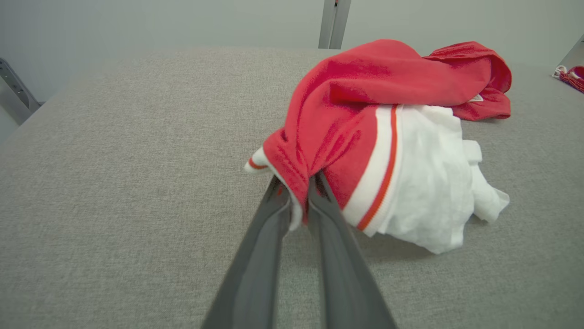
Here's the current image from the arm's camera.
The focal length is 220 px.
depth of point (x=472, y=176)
Approximately 17.5 centimetres.
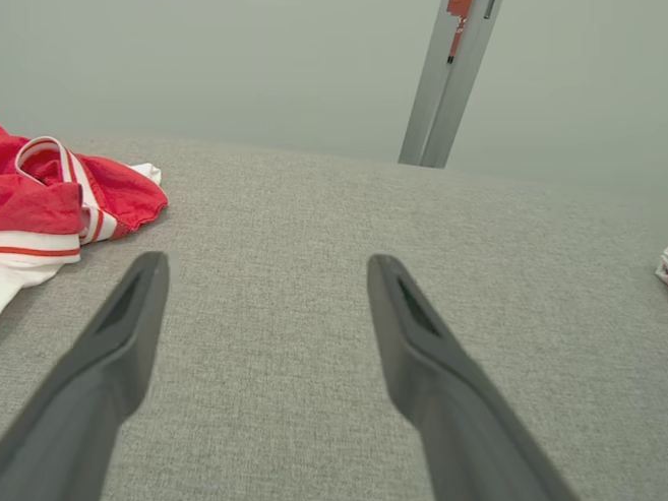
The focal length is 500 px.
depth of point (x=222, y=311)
Approximately 26.0 centimetres.
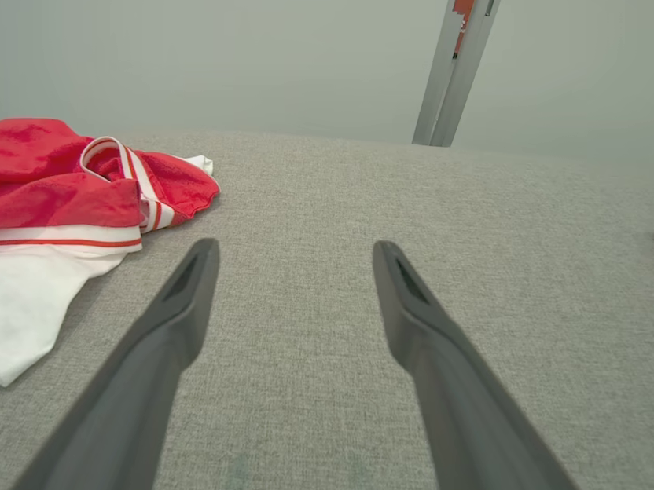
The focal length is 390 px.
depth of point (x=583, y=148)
Approximately 76.0 centimetres.
